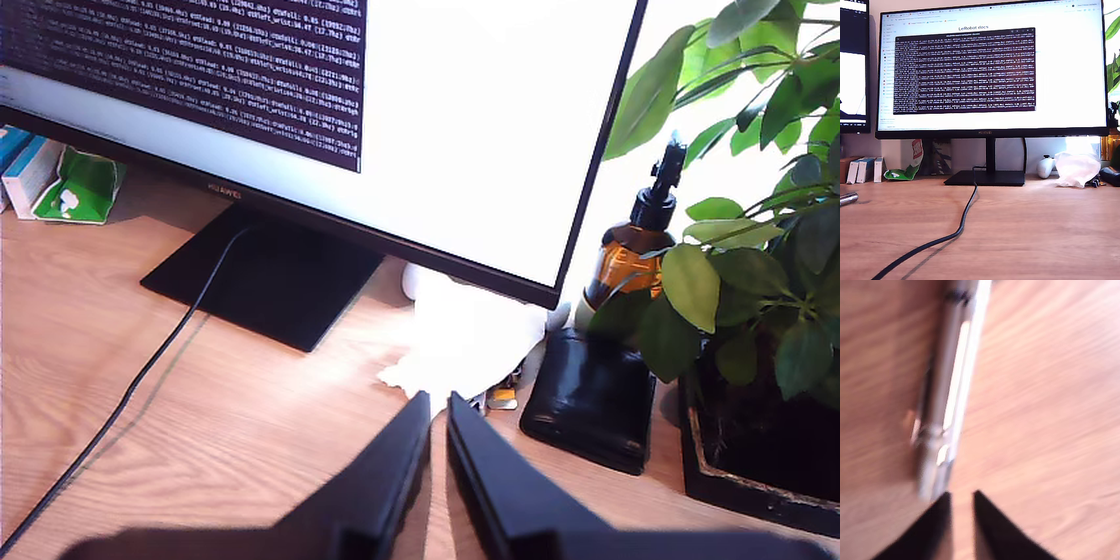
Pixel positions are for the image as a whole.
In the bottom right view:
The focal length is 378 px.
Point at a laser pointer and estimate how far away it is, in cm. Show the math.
Location: (952, 373)
Edge pixels: (929, 368), (971, 377)
Size in the image = sqrt((971 - 929)**2 + (377 - 368)**2) = 43 px
True size ~ 2.0 cm
Distance = focal length * true size / size in the image = 378 * 2.0 / 43 = 17.6 cm
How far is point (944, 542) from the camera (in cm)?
10.6
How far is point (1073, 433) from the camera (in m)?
0.225
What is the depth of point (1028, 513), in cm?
24.3
